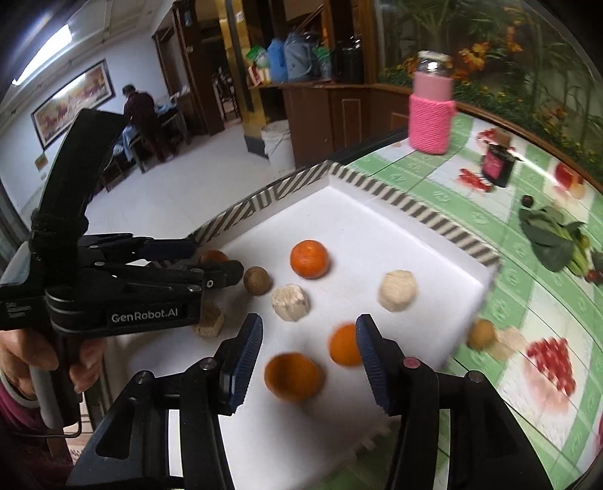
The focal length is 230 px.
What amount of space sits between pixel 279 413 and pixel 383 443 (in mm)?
72

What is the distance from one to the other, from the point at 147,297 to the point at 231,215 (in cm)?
15.2

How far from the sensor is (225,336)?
0.171m

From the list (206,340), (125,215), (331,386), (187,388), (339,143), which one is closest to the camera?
(187,388)

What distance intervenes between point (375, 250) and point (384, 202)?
56 millimetres

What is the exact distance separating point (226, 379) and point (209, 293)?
0.146m

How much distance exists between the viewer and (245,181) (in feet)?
5.942

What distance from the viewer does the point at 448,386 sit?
0.064m

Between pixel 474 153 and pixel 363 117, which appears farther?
pixel 363 117

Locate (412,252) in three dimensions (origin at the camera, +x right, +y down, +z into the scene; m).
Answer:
(0.098, -0.006, 0.203)

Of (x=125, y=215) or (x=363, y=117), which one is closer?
(x=363, y=117)

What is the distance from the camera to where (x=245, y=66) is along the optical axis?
1372 millimetres

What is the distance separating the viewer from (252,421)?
0.415 ft

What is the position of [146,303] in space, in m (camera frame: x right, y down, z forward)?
(-0.070, 0.019, 0.081)

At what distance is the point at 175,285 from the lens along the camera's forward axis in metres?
0.095

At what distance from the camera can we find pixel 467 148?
353mm

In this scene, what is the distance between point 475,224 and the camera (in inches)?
8.63

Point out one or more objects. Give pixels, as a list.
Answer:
- green fruit-print cloth (505, 264)
